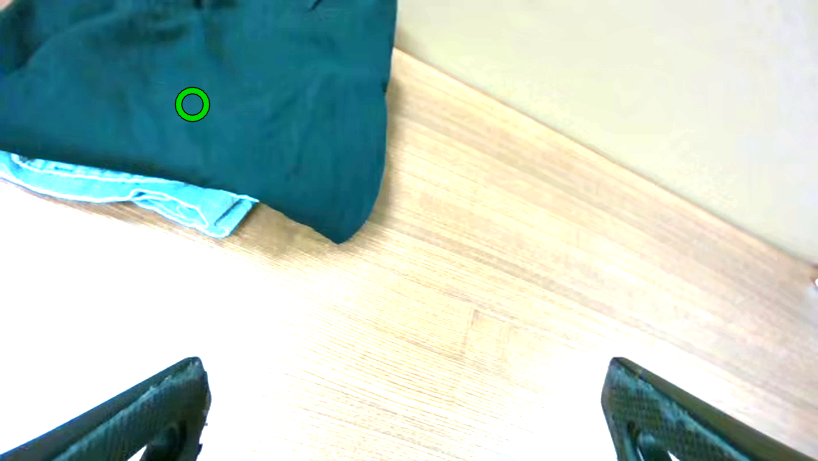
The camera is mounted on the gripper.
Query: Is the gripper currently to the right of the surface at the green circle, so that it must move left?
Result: yes
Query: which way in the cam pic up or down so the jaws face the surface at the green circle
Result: up
